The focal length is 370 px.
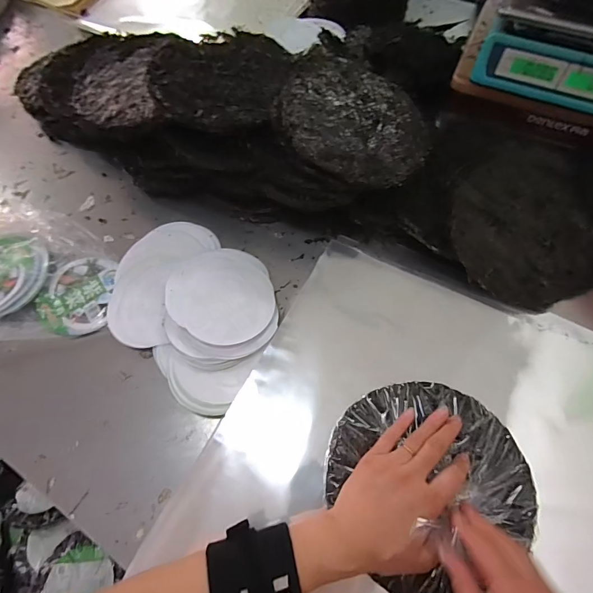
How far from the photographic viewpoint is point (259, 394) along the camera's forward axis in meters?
0.450

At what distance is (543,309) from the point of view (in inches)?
19.12

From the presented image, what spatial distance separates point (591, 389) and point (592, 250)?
19.7 centimetres

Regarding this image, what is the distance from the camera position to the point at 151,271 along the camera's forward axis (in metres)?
0.522

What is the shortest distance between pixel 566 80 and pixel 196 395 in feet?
2.212

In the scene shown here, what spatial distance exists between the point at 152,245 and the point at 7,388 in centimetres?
26.0

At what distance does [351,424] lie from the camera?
41.1 centimetres

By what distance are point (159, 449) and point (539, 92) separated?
0.733 meters

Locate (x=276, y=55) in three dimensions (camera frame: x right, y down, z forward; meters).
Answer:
(-0.029, -0.350, 0.541)

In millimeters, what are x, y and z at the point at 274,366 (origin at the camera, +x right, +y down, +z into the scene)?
(-27, 87, 462)

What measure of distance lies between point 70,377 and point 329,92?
506 mm

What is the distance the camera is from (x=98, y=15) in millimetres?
852

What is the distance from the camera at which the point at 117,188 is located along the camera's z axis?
24.61 inches

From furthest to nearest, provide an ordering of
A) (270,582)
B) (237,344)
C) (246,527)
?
(237,344)
(246,527)
(270,582)

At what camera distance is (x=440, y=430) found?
1.241 feet

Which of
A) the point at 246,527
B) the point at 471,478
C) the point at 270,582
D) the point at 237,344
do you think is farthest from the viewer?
the point at 237,344

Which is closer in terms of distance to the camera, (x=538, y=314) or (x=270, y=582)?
(x=270, y=582)

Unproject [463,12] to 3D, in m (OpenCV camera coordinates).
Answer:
(0.358, -0.608, 0.797)

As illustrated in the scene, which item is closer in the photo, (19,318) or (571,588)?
(571,588)

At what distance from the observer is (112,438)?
0.453 meters

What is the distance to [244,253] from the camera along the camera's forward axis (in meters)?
0.547

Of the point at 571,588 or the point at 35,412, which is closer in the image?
the point at 571,588

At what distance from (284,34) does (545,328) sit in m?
0.689
